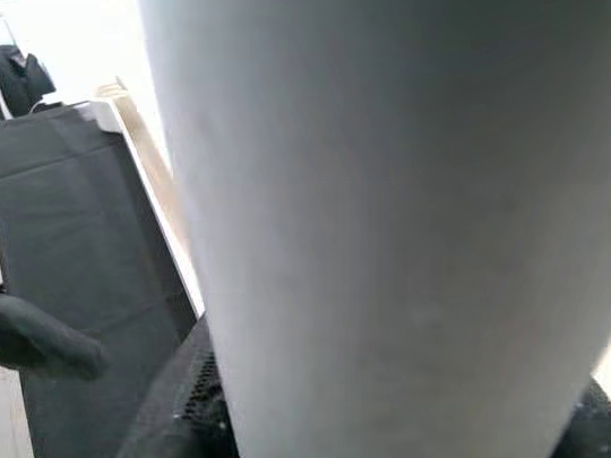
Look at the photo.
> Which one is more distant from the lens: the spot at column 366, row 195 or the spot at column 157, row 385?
The spot at column 157, row 385 is deeper.
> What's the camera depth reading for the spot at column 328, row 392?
5.6 cm, roughly.
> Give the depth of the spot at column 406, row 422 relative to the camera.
That's 5.6 cm.
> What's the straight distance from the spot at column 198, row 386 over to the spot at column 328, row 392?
About 2.1 cm.
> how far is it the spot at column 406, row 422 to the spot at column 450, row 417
The distance is about 0.5 cm.
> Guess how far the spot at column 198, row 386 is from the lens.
Estimated at 6.7 cm.
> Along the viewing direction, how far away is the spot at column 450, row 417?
5.6 cm.
